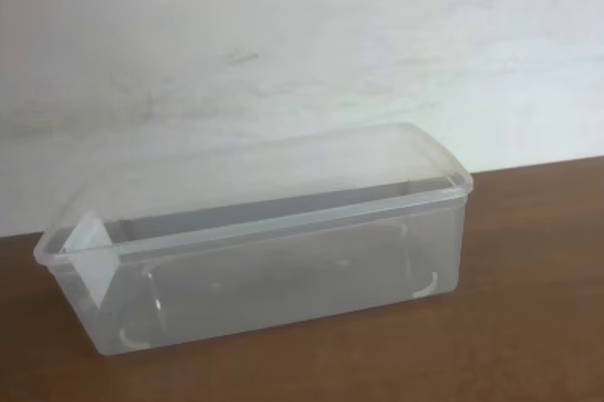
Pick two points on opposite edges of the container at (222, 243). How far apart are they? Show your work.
Actual span ≈ 28.6 cm
Opposite edges: (50, 270), (465, 201)
Span in pixels = √((465 − 50)² + (270 − 201)²) = 421 px
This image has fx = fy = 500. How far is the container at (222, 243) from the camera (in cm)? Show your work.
Distance = focal length × actual span / span in pixels = 500 × 28.6 / 421 = 34.0 cm
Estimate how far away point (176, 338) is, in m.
0.39
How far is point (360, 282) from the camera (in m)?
0.39
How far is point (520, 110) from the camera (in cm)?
60.9
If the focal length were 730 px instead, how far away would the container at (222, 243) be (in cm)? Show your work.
Distance = focal length × actual span / span in pixels = 730 × 28.6 / 421 = 49.6 cm
